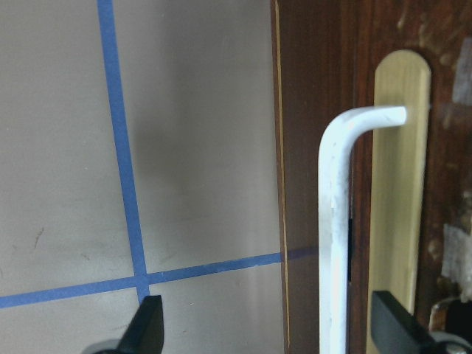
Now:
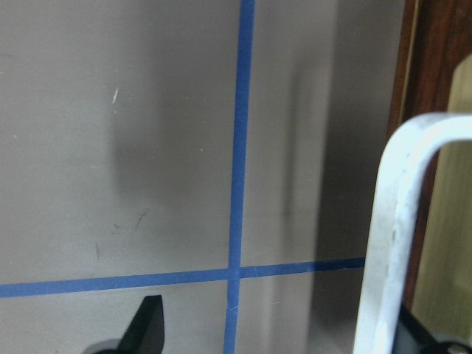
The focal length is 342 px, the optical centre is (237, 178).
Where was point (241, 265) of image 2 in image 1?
[147, 271]
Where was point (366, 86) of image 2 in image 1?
[244, 90]
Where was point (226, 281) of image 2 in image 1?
[134, 288]
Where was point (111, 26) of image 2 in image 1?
out of view
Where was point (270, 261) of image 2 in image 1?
[176, 265]
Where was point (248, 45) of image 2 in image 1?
[114, 66]
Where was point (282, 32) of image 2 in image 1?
[147, 49]
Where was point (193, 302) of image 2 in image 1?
[105, 310]
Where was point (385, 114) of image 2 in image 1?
[269, 115]
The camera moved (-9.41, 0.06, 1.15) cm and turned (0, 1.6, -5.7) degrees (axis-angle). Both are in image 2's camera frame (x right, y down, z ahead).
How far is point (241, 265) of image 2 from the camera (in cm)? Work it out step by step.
In image 1: (147, 271)
Lens distortion: small
Corrected for the turn = (147, 271) rotated by (0, -1.6, 5.7) degrees = (128, 262)
Shift in x = 128 - 241 = -113 px
Pixels from centre = 128 - 237 = -109 px
Depth = (focal length * move right - pixels from centre * move ahead) / shift = (342 * (-9.41) - (-109) * 1.15) / (-113) = (-3218.22 - (-125.35)) / (-113) = -3092.87 / (-113) = 27.4 cm
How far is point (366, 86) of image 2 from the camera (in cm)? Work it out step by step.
In image 1: (244, 90)
Lens distortion: small
Corrected for the turn = (244, 90) rotated by (0, -1.6, 5.7) degrees = (243, 91)
Shift in x = 243 - 366 = -123 px
Pixels from centre = 243 - 237 = 6 px
Depth = (focal length * move right - pixels from centre * move ahead) / shift = (342 * (-9.41) - 6 * 1.15) / (-123) = (-3218.22 - 6.9) / (-123) = -3225.12 / (-123) = 26.2 cm
